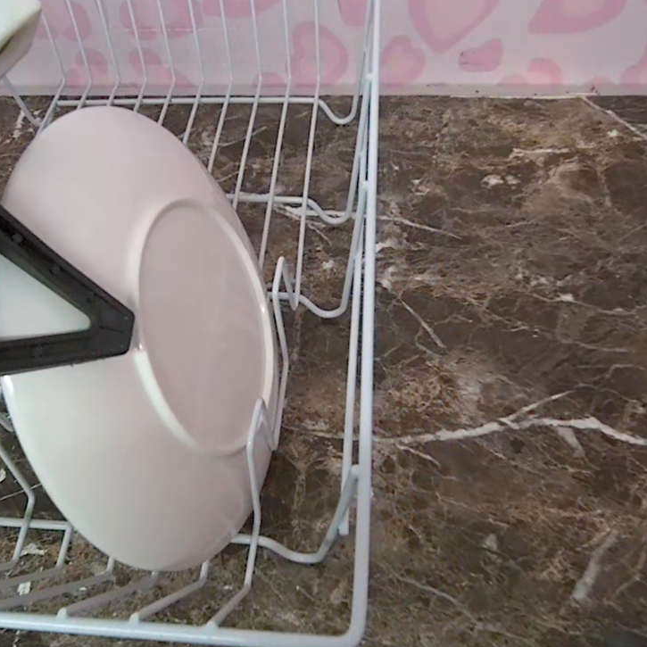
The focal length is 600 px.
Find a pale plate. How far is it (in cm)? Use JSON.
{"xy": [130, 429], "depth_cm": 23.2}
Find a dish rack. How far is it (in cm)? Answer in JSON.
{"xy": [219, 35], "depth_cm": 53.5}
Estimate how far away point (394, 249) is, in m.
0.427
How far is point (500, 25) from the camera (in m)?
0.507
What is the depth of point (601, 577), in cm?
30.1
